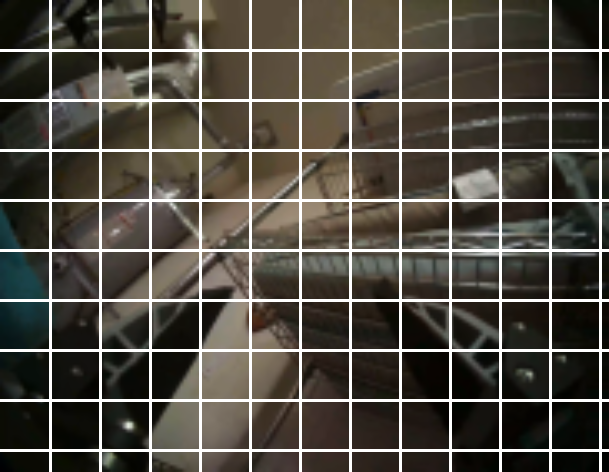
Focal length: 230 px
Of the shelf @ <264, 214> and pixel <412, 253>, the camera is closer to pixel <412, 253>.
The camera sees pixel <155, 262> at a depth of 6.4 feet.
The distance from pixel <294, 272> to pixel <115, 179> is 8.1 feet.
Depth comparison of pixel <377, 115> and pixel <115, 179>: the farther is pixel <115, 179>.
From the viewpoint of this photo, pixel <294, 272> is 1.2 feet away.
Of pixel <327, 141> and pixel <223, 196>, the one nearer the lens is pixel <327, 141>.
